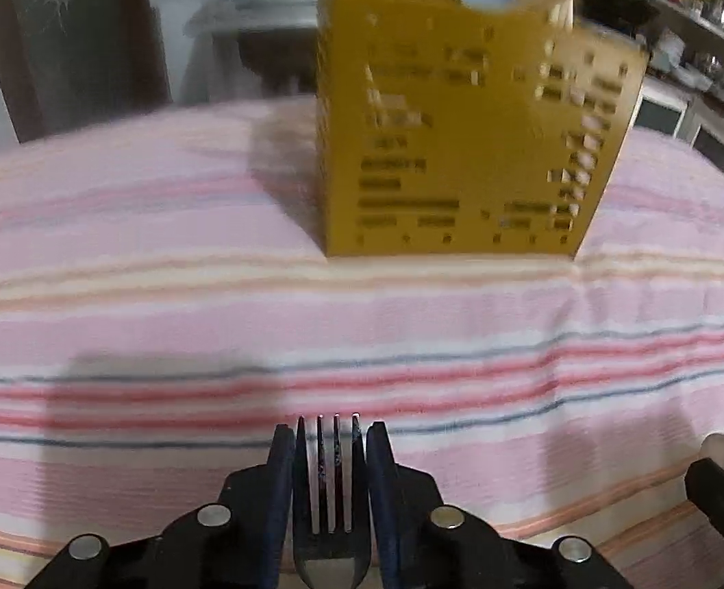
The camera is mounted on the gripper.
1. Does the spot at pixel <133, 51> appear deeper in the image than the spot at pixel <362, 313>?
Yes.
2. how far the spot at pixel <362, 313> from the spot at pixel <384, 154>
Round it. Spell it out.
Three inches.
3. In terms of distance to the camera, which is greater: the spot at pixel <370, 543> or the spot at pixel <16, 356>?
The spot at pixel <16, 356>.
4. distance the spot at pixel <133, 51> and the spot at pixel <381, 76>
Round it. Spell it out.
Fifty-eight inches.
